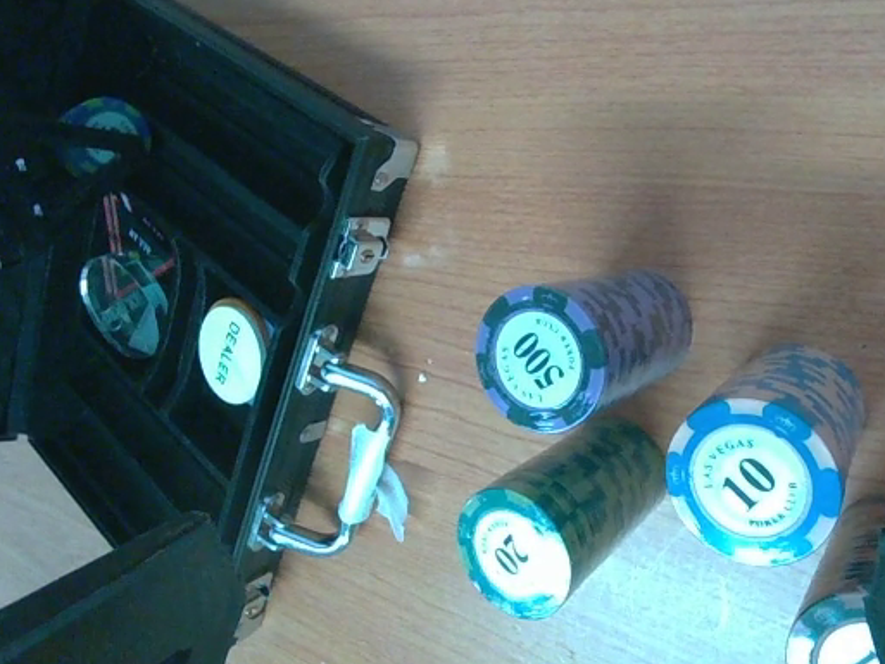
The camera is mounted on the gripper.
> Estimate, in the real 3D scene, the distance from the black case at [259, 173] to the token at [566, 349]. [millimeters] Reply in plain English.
That's roughly 205 millimeters.
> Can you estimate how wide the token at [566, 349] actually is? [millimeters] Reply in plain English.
34 millimeters or so.
